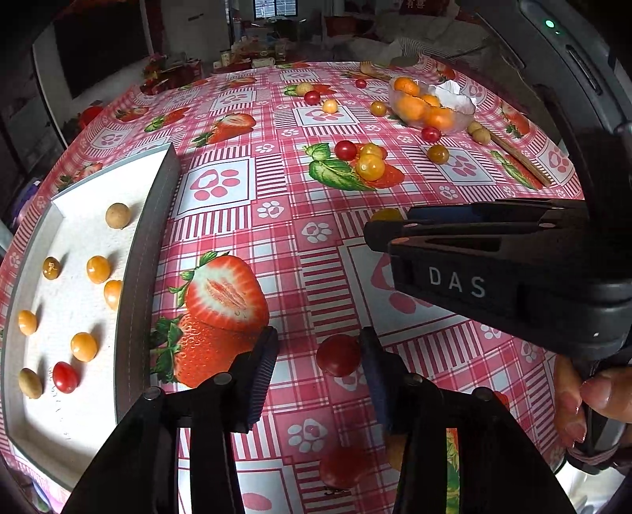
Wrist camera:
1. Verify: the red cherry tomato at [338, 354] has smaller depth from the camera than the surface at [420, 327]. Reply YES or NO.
YES.
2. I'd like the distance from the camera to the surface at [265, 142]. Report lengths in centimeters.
23 centimeters.
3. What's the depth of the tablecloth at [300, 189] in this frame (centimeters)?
19 centimeters.
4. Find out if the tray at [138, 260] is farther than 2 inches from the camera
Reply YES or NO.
YES.
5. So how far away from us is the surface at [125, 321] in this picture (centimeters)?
10 centimeters.
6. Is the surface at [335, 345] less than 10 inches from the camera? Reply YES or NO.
YES.
